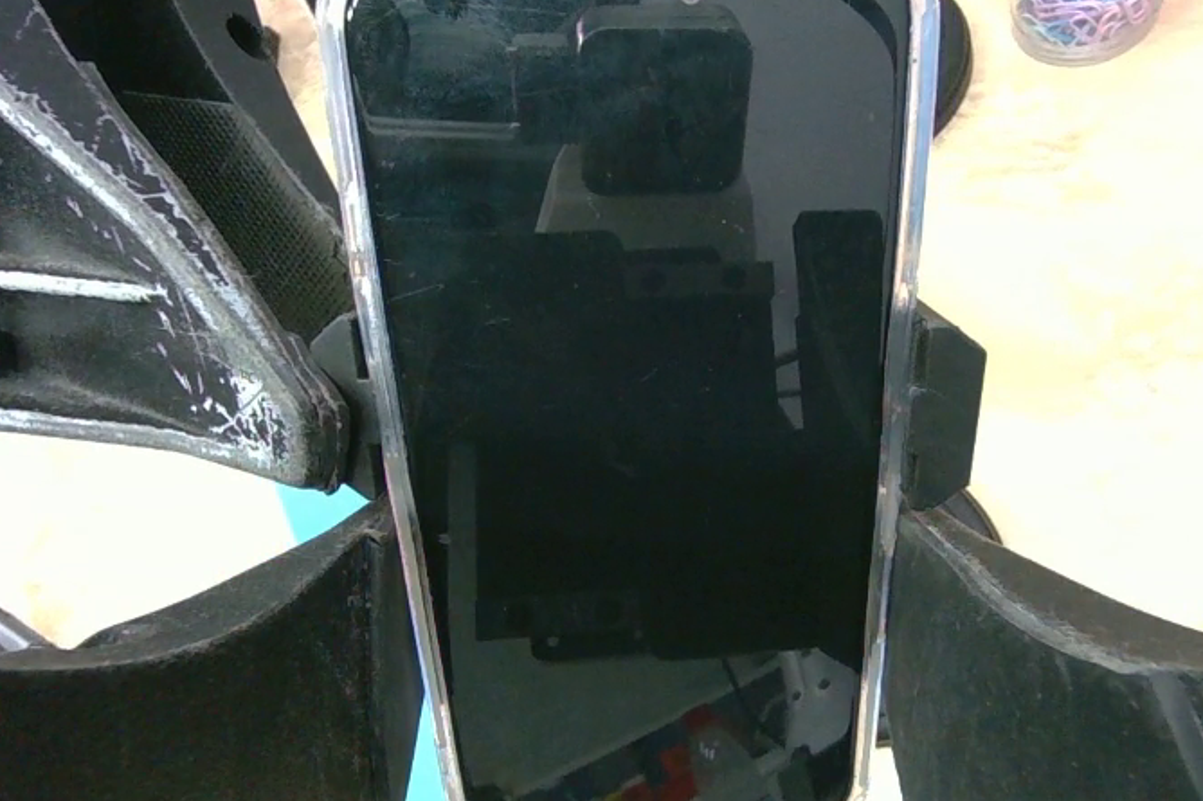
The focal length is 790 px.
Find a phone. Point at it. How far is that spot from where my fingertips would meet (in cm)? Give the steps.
Where the fingertips would meet: pixel (656, 490), depth ≈ 15.0 cm
Phone: pixel (631, 135), depth ≈ 9.5 cm
Forward = object depth − fingertip depth = 9.5 − 15.0 = -5.5 cm
Right of the fingertips ≈ -0.2 cm
Down from the fingertips ≈ -4.8 cm
Distance = √(forward² + right² + down²) = √((-5.5)² + (-0.2)² + (-4.8)²) = 7.3 cm
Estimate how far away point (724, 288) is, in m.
0.101
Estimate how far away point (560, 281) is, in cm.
10.0
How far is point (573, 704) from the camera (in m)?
0.119
